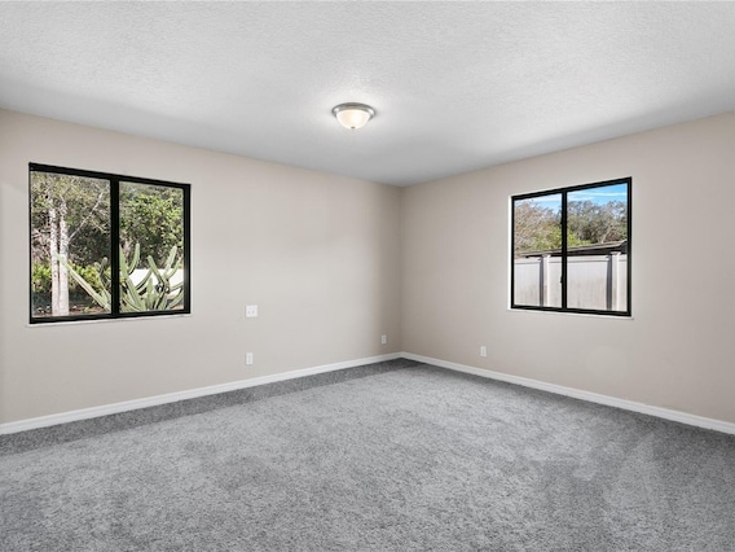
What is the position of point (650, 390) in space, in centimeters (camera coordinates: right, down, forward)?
(251, 102, 380)

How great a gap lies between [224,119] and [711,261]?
4.15 m

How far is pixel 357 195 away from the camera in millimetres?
5849

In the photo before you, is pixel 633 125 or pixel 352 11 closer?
pixel 352 11

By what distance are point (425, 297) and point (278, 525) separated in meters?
4.14

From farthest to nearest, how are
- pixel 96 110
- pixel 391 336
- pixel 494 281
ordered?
1. pixel 391 336
2. pixel 494 281
3. pixel 96 110

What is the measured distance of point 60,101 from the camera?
3.25 m

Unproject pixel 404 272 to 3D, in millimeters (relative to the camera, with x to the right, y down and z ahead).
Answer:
(543, -47, 6312)

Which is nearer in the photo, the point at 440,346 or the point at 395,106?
the point at 395,106

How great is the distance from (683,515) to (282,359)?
3888mm

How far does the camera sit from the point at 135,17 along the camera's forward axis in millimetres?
2215

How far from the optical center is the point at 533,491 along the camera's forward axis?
245cm

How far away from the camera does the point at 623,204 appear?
4.09 metres

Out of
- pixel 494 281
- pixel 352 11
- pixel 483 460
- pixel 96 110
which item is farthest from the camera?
pixel 494 281

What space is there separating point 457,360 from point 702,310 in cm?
269

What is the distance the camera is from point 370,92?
3.07 meters

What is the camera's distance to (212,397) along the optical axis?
4.37 m

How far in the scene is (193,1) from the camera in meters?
2.07

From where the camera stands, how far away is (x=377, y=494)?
2.43 m

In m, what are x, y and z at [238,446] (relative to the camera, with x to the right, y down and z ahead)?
(-0.93, 1.23, 3.12)

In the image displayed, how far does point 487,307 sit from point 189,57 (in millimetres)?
3974

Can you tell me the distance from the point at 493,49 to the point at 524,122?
1317 millimetres

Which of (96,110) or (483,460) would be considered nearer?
(483,460)
